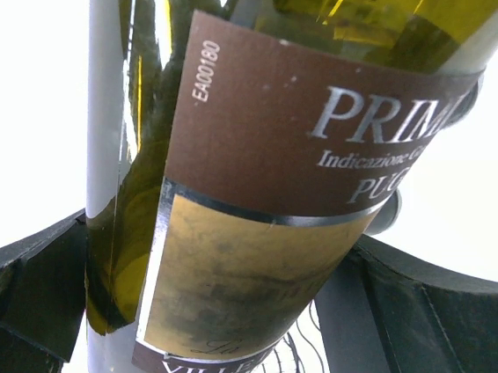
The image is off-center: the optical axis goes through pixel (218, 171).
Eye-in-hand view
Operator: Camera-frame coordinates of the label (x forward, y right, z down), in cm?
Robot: (5.9, 1.3, -0.6)
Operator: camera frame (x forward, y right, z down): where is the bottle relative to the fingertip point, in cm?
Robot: (-9.4, 1.5, -3.2)
